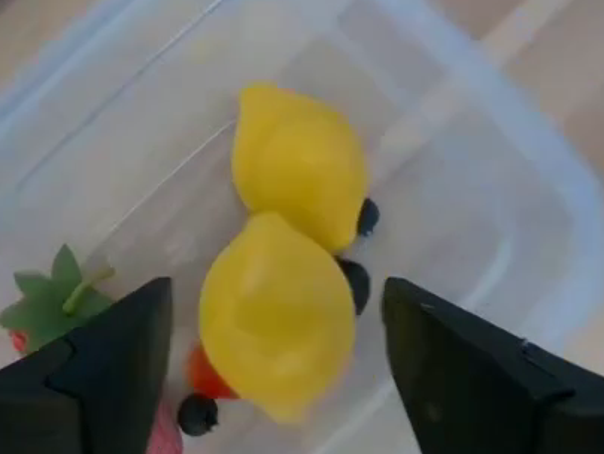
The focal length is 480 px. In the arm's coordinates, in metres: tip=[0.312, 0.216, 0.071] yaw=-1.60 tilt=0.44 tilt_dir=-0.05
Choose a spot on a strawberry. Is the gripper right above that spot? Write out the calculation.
Strawberry: pixel (51, 303)
Spot straight below the gripper: (271, 296)
Offset right in the image: about -0.081 m
Offset up in the image: about -0.006 m
Image right, in the arm's axes = (cos(yaw), sin(yaw)) = (cos(-1.60), sin(-1.60)) = (-0.029, -1.000)
Image up, in the arm's axes = (-sin(yaw), cos(yaw)) = (1.000, -0.029)
Move = offset right * image right + offset up * image up = -0.081 * (-0.029, -1.000) + (-0.006) * (1.000, -0.029) = (-0.004, 0.081) m
New position = tip + move = (0.312, 0.216) + (-0.004, 0.081) = (0.308, 0.297) m
Length of the move = sqrt((-0.004)^2 + 0.081^2) = 0.081 m
Lined up (within 0.02 m)? 0.081 >= 0.02, so no
